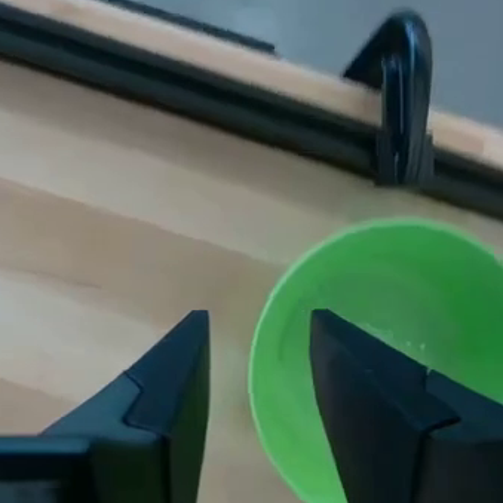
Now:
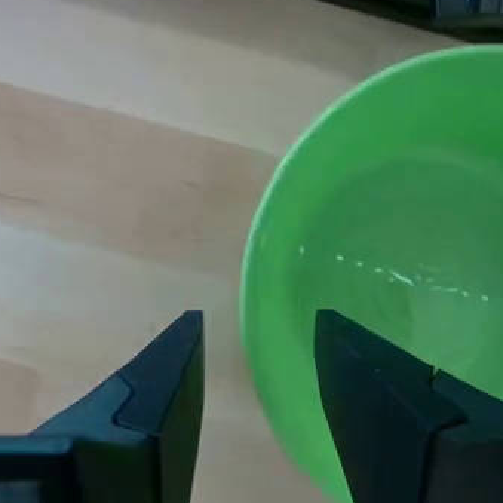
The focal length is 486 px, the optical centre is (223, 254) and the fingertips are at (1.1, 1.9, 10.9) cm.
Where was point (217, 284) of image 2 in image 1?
[229, 352]
